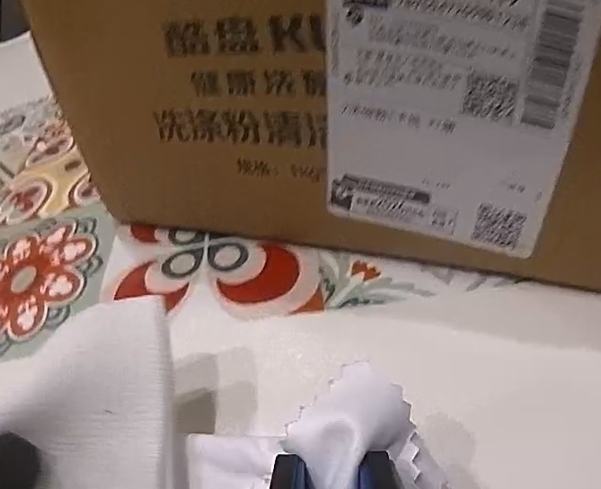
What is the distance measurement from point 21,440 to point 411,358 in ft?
0.393

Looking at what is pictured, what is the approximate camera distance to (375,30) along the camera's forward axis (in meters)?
0.146

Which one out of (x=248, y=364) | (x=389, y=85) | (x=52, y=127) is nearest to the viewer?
(x=389, y=85)

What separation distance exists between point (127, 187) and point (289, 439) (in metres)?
0.153

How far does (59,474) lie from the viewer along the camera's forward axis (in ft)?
0.409

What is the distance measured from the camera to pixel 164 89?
18.6 centimetres

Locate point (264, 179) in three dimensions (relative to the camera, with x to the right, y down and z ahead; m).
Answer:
(-0.013, -0.024, 0.201)

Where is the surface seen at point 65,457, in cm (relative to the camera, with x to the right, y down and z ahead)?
(-6.2, 5.3, 12.6)

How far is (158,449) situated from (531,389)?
11.2 centimetres

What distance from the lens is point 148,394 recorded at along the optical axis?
5.46 inches

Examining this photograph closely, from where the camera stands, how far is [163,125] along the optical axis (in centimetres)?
19.9

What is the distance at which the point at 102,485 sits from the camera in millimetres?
126

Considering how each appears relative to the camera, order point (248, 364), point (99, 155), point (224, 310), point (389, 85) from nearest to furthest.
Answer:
1. point (389, 85)
2. point (248, 364)
3. point (224, 310)
4. point (99, 155)

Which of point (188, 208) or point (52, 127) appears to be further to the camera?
point (52, 127)

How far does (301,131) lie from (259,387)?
0.084 m

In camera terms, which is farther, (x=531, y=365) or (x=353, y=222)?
(x=353, y=222)

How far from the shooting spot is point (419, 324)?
184mm

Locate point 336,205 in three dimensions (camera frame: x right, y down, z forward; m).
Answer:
(0.013, -0.014, 0.197)

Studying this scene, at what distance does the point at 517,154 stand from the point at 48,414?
0.150 m

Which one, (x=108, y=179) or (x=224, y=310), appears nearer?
(x=224, y=310)

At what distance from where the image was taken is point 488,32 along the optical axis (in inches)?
5.32

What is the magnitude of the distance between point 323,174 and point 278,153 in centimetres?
1.7

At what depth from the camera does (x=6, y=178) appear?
12.66 inches
